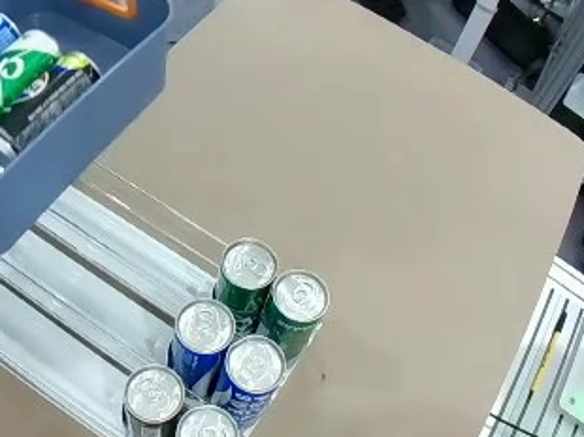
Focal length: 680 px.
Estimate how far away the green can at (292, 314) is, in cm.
60.6
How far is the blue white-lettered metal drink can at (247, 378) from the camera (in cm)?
57.8
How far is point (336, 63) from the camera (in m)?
0.932
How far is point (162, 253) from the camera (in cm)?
76.0
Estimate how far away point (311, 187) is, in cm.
82.7
